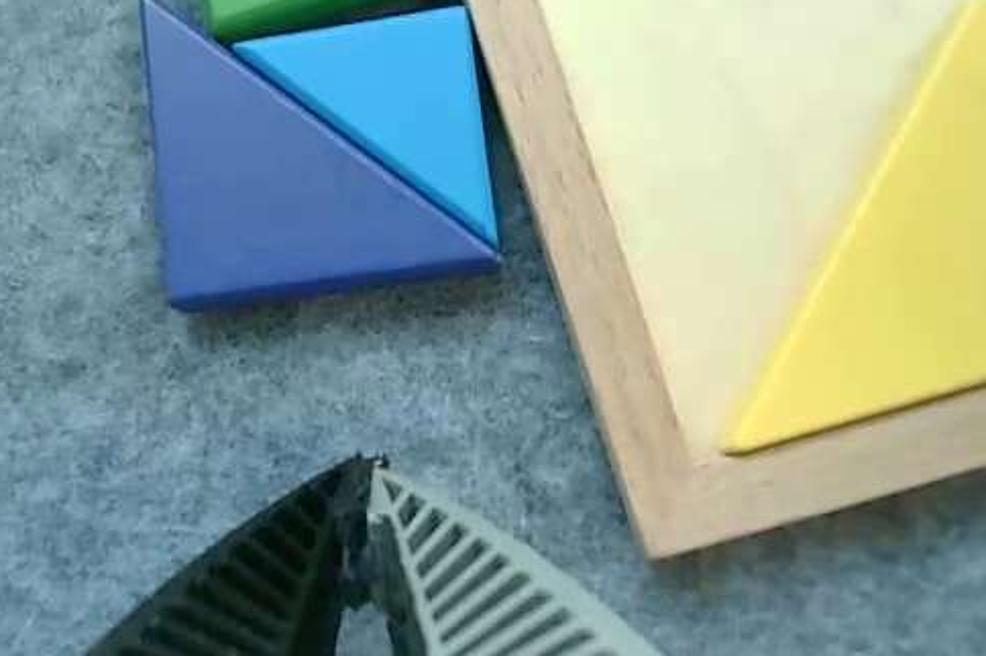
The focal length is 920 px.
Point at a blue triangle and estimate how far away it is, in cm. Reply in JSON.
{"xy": [396, 80], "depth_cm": 12.6}
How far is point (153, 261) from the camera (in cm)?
13.9
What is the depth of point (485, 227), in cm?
12.4
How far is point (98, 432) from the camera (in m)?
0.138
